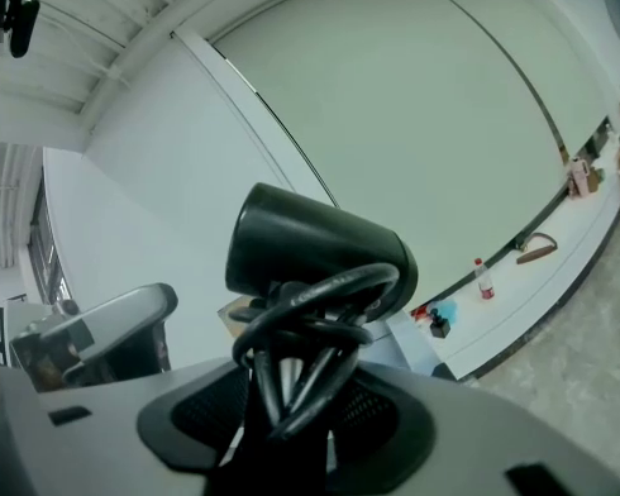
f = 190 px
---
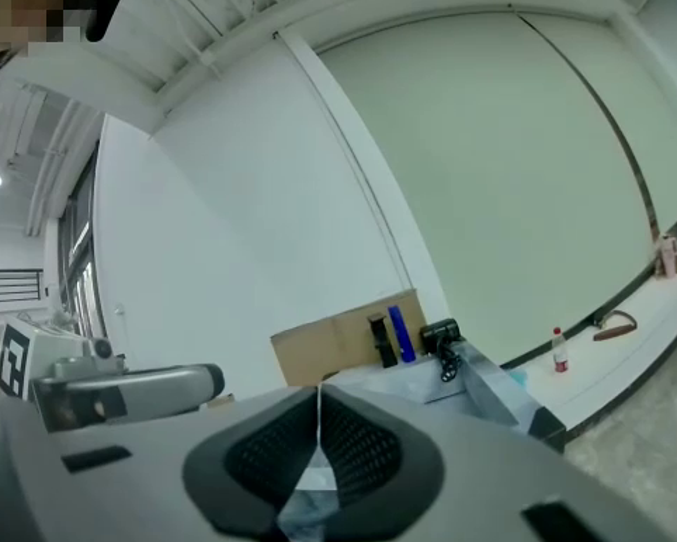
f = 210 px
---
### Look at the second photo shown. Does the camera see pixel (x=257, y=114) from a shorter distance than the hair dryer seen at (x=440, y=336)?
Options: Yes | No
No

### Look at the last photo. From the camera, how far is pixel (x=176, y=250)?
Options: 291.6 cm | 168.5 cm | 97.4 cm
97.4 cm

